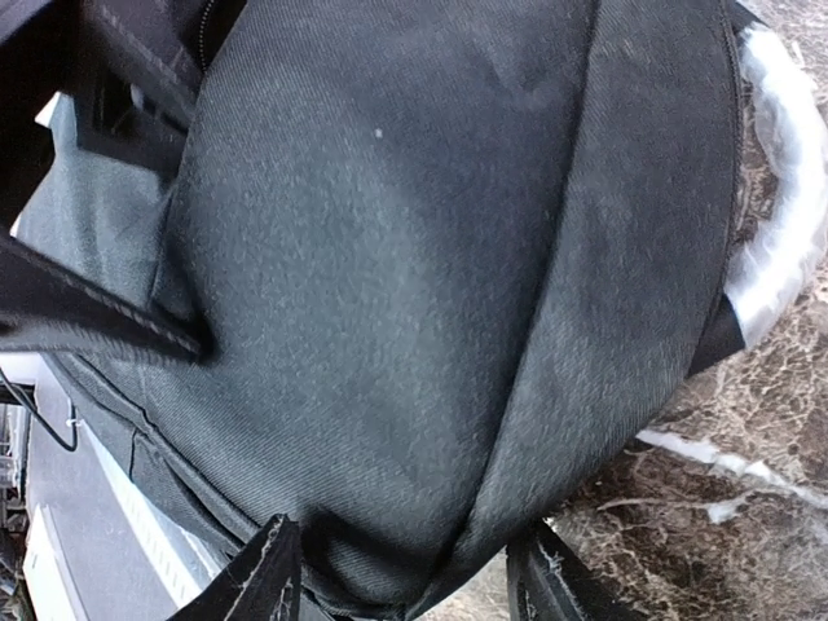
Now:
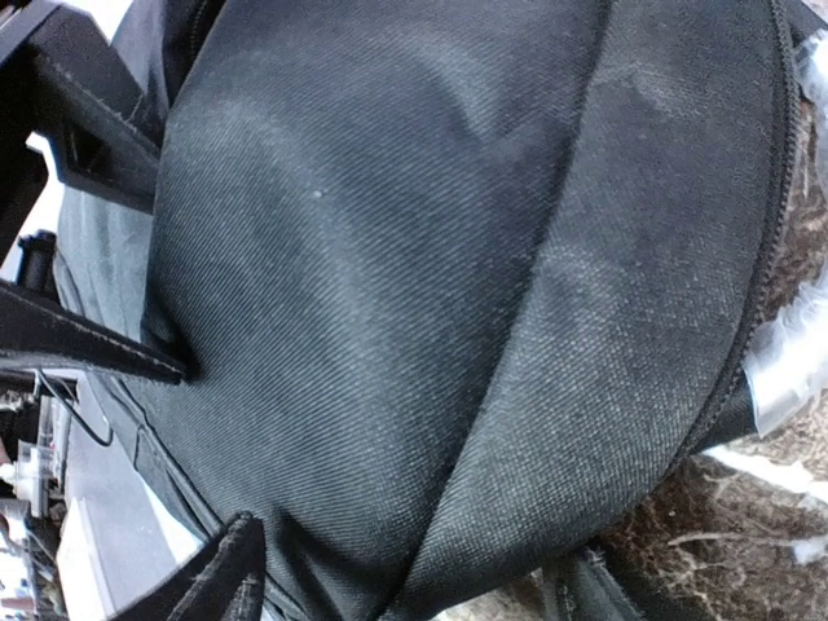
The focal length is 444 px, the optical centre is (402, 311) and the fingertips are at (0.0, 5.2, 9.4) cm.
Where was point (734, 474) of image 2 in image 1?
[650, 448]
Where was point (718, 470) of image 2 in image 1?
[637, 445]
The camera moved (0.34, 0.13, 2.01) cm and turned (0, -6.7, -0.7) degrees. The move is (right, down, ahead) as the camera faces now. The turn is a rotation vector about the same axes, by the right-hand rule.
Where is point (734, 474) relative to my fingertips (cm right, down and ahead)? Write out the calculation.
In image 1: (650, 448)
Lens distortion: too large to triangulate
Depth by eye ≈ 8.1 cm
Right of the camera ≈ 8.0 cm
Down from the camera ≈ 3.9 cm
Offset = (right, down, depth) - fingertips = (8.0, 3.9, 8.1) - (0.0, 5.2, 9.4) = (8.0, -1.3, -1.3) cm
Is that point where the fingertips would close? no
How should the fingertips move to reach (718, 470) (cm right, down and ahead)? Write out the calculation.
In image 1: (637, 445)
Lens distortion: too large to triangulate
Depth by eye ≈ 8.4 cm
Right of the camera ≈ 7.7 cm
Down from the camera ≈ 3.8 cm
Offset = (right, down, depth) - fingertips = (7.7, 3.8, 8.4) - (0.0, 5.2, 9.4) = (7.7, -1.4, -1.0) cm
Is that point where the fingertips would close? no
